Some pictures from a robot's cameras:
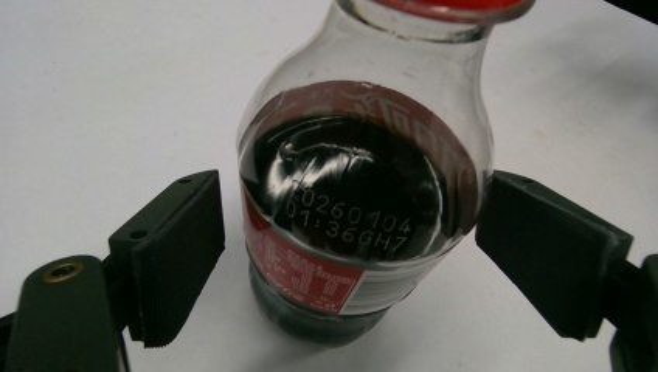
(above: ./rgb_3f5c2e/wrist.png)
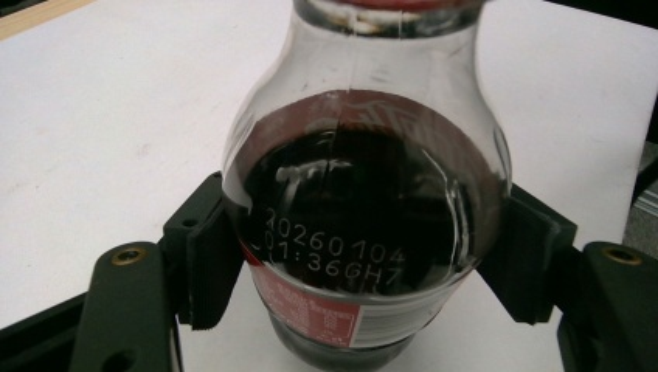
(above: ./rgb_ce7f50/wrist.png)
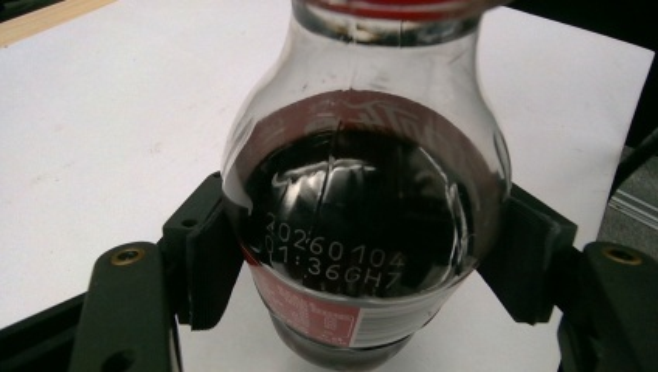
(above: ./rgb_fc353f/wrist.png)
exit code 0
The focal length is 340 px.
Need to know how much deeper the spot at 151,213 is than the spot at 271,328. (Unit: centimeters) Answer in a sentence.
In this image, the spot at 151,213 is behind the spot at 271,328 by roughly 3.9 centimetres.

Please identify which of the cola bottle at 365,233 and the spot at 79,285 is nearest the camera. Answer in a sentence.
In this photo, of the cola bottle at 365,233 and the spot at 79,285, the one closer to the camera is the cola bottle at 365,233.

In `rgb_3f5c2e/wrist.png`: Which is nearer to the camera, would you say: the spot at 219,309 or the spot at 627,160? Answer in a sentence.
Looking at the spot at 219,309 and the spot at 627,160, the camera sits closer to the spot at 219,309.

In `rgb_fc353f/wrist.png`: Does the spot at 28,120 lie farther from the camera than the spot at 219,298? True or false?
True.

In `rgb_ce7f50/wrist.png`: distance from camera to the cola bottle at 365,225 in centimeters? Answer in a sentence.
The cola bottle at 365,225 lies at roughly 6.7 centimetres from the camera.

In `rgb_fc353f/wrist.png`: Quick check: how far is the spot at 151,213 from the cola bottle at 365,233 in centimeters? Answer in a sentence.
A string stretched from the spot at 151,213 to the cola bottle at 365,233 would measure 18.9 centimetres.

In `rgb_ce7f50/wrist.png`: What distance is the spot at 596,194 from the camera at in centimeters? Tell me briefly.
The spot at 596,194 is at a depth of 21.3 centimetres.

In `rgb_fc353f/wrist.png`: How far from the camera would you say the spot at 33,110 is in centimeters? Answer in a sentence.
Relative to the camera, the spot at 33,110 sits at a depth of 26.4 centimetres.

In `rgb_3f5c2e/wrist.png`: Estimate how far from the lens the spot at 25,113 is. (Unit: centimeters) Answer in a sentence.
The spot at 25,113 has a depth from the camera of 19.9 centimetres.

